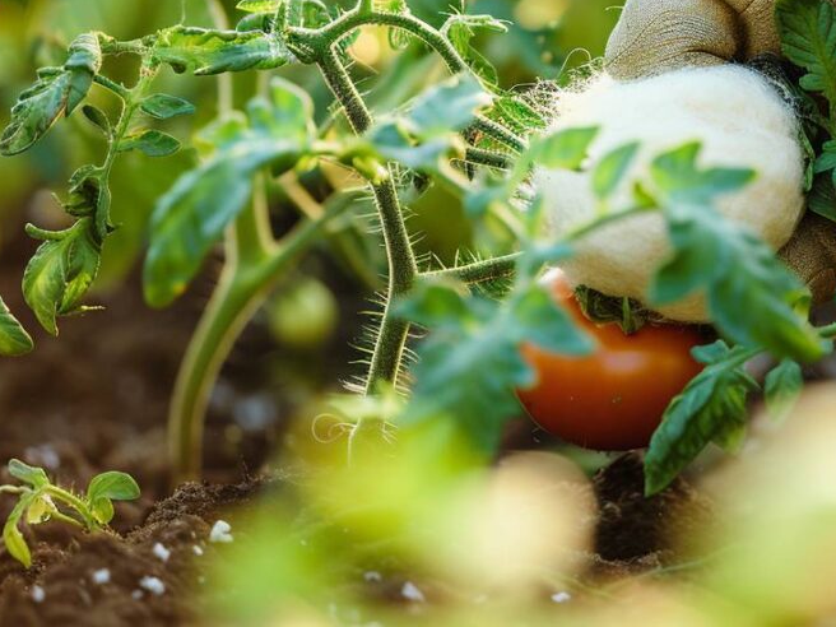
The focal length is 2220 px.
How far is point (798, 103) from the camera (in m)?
0.745
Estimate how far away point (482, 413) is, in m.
0.550
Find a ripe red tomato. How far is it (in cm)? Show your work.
Pixel: (608, 379)
Edge pixels: (520, 399), (705, 342)
Apparent size = √((705 - 520)² + (399 - 342)²) = 194 px
True size ≈ 6.4 cm
Depth = focal length × true size / apparent size = 2220 × 6.4 / 194 = 73.2 cm
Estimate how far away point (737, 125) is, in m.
0.699
